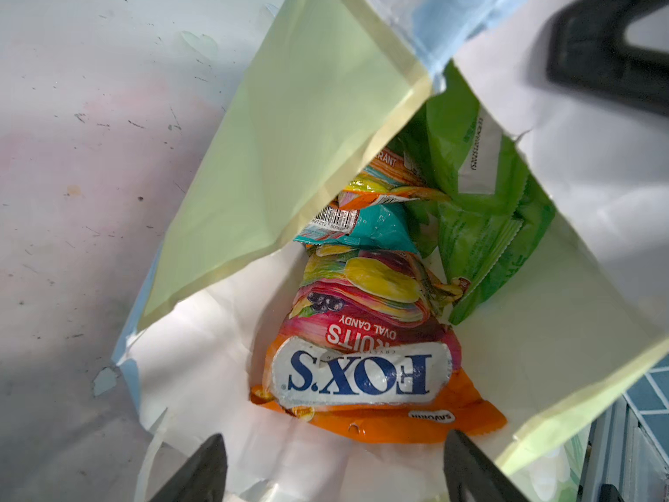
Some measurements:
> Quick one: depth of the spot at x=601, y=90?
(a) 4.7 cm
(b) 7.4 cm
(b)
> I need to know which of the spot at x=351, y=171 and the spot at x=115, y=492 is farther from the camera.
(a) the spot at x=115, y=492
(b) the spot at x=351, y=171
(a)
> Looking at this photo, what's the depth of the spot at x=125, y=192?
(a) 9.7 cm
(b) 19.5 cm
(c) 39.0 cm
(b)
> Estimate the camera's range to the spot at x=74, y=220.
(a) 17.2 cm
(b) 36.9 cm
(a)
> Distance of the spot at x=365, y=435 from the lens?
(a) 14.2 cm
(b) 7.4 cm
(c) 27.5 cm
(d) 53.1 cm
(a)
